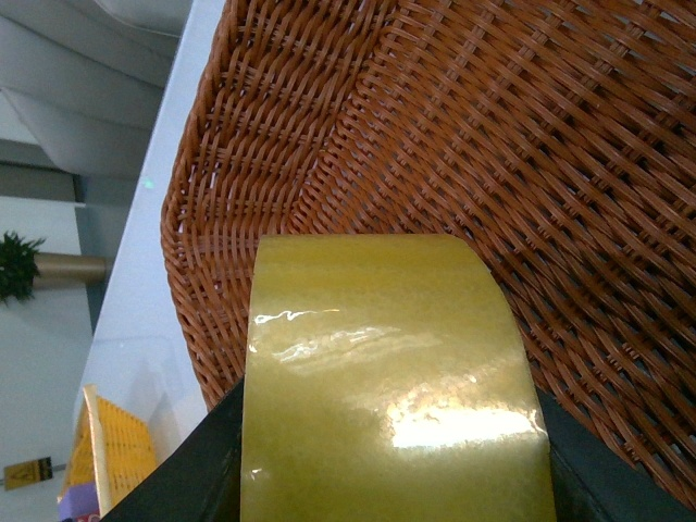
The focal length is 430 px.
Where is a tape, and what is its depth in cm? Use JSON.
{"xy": [386, 370], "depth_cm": 7.3}
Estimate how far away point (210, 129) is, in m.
0.207
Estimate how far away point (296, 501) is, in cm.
6.5
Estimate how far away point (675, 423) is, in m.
0.109
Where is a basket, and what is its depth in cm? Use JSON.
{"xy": [489, 141], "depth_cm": 15.1}
